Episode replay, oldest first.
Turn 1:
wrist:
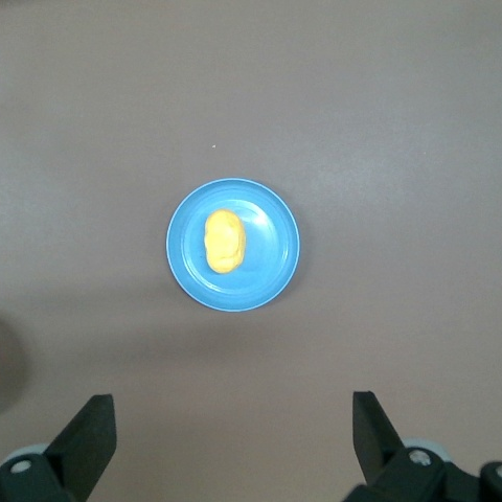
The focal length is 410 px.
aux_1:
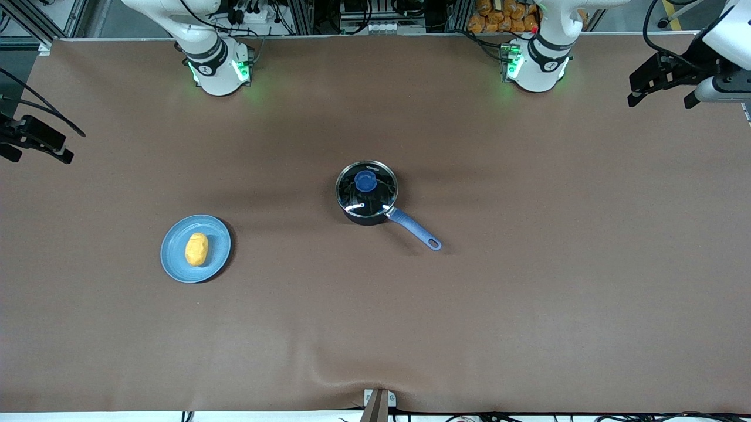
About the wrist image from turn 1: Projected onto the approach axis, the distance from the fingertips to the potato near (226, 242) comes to forty centimetres.
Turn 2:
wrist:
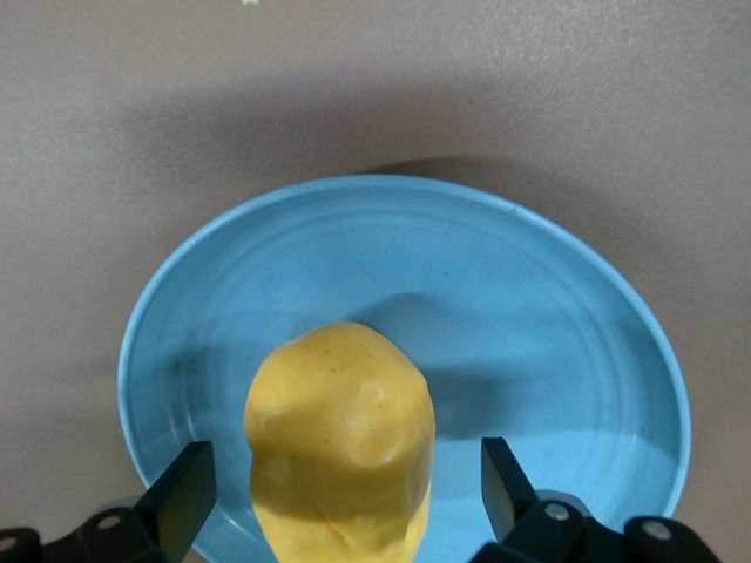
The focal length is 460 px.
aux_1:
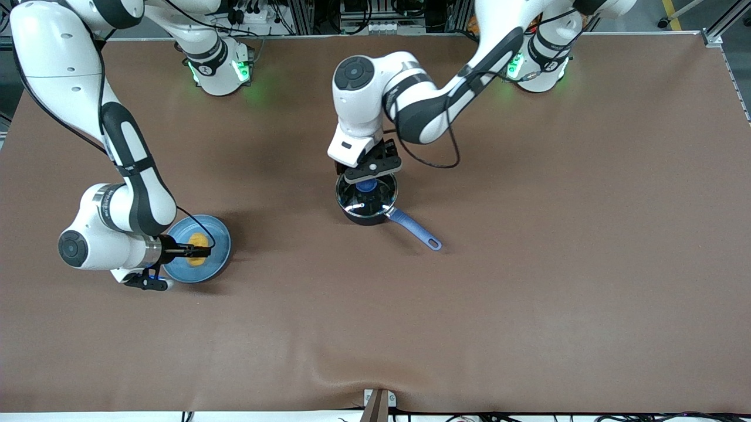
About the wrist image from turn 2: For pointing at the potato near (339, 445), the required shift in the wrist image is up.
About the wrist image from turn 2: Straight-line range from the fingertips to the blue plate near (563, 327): nine centimetres.
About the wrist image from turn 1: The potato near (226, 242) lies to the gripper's left.
